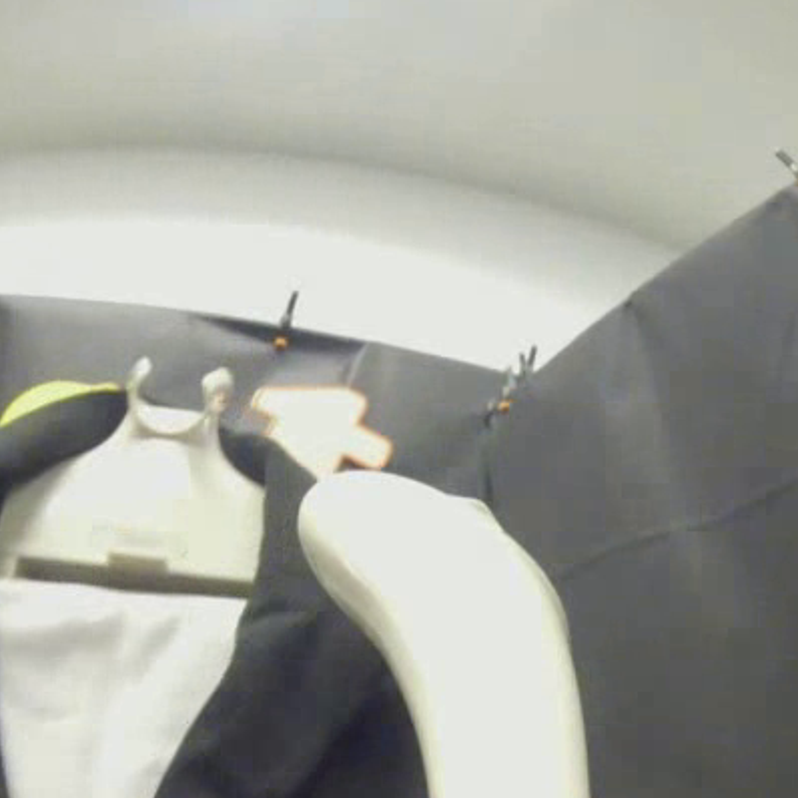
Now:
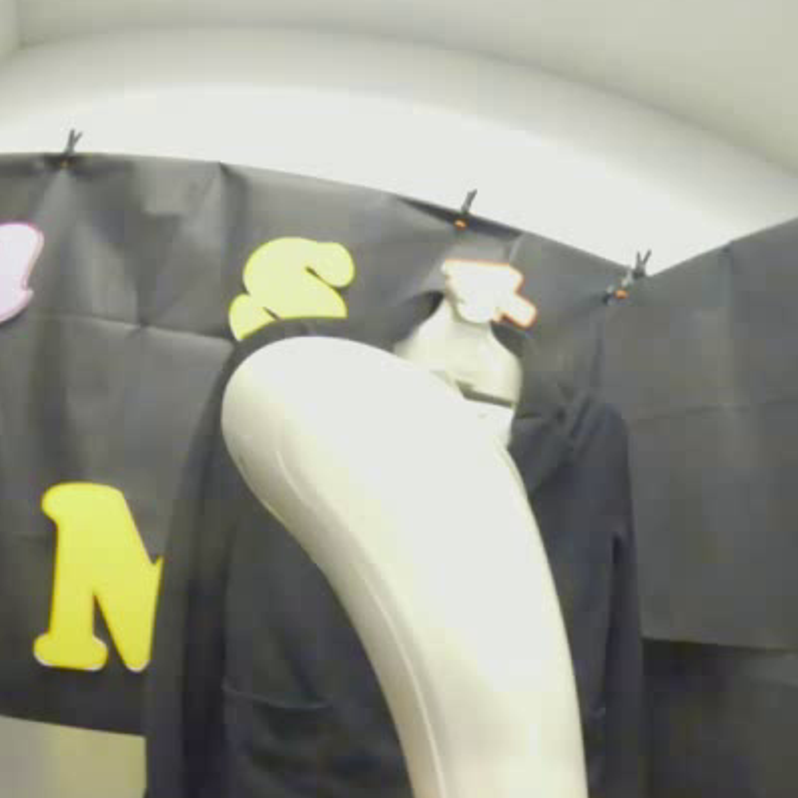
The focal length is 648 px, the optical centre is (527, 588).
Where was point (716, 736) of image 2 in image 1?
out of view
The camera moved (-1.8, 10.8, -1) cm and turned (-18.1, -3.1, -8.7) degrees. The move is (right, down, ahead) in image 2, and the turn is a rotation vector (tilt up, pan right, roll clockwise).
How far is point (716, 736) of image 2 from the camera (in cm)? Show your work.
Match in image 1: out of view, so can't triangulate
Depth by eye ≈ 56.2 cm
